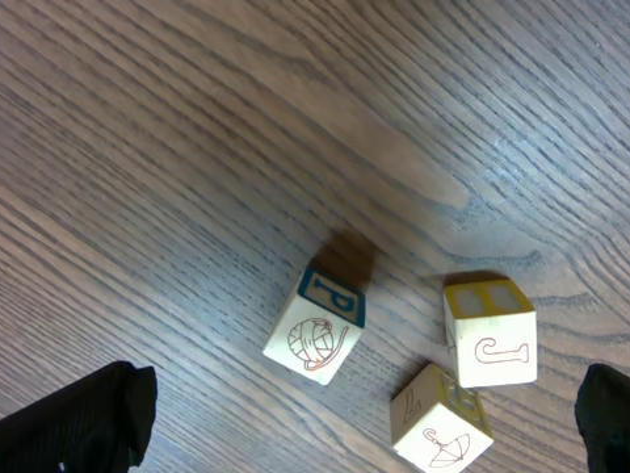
If rows were numbered upward starting from the bottom edge, which of the umbrella cube at pixel (442, 435) or the small picture cube at pixel (314, 337) would be in a higher-numbered row?

the small picture cube

If I poke the right side of the umbrella cube at pixel (442, 435), as seen in the image, does it move closer to the small picture cube at pixel (314, 337)?

yes

If the umbrella cube at pixel (442, 435) is towed to the right on screen, is it being pulled toward the small picture cube at pixel (314, 337)?

no

In pixel coordinates with the origin at the top-left and y increasing downward, which has the larger y value: the small picture cube at pixel (314, 337) or the umbrella cube at pixel (442, 435)?

the umbrella cube

